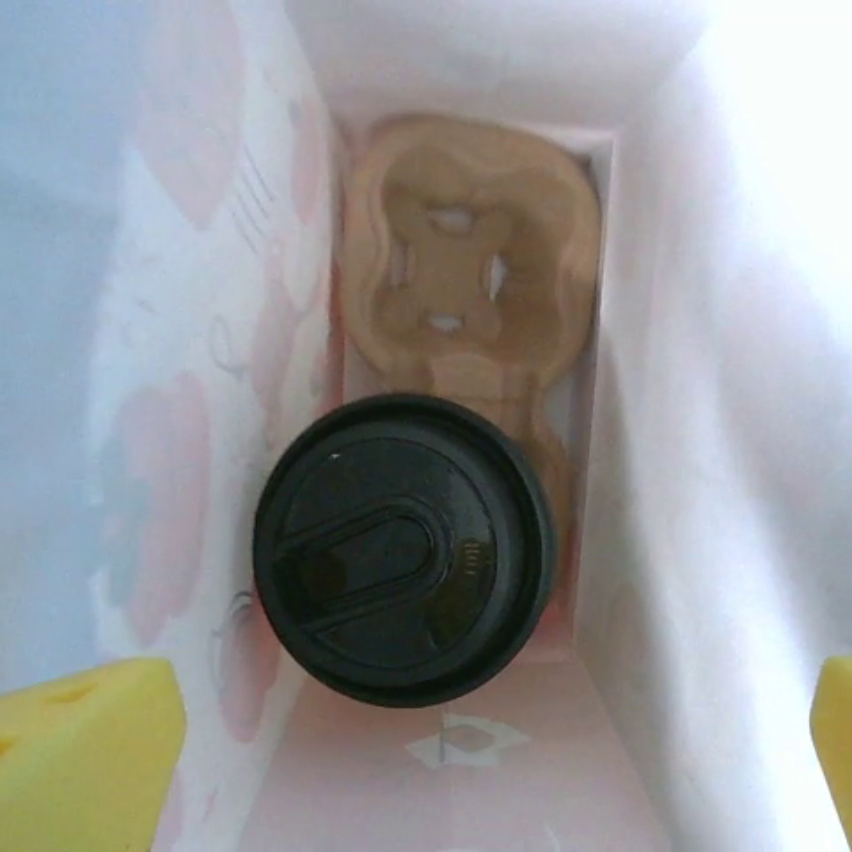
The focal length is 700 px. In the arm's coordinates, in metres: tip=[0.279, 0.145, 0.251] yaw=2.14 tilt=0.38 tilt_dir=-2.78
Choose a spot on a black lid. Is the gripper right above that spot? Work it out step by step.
Black lid: pixel (405, 549)
Where the gripper would land: (466, 532)
Offset right in the image ~ -0.017 m
Offset up in the image ~ -0.004 m
Image right, in the arm's axes = (cos(yaw), sin(yaw)) = (cos(2.14), sin(2.14)) = (-0.539, 0.842)
Image up, in the arm's axes = (-sin(yaw), cos(yaw)) = (-0.842, -0.539)
Move = offset right * image right + offset up * image up = -0.017 * (-0.539, 0.842) + (-0.004) * (-0.842, -0.539) = (0.013, -0.012) m
Goal = tip + move = (0.279, 0.145) + (0.013, -0.012) = (0.292, 0.133) m
Length of the move = sqrt(0.013**2 + (-0.012)**2) = 0.018 m
Lined up (within 0.02 m)? 0.018 < 0.02, so yes
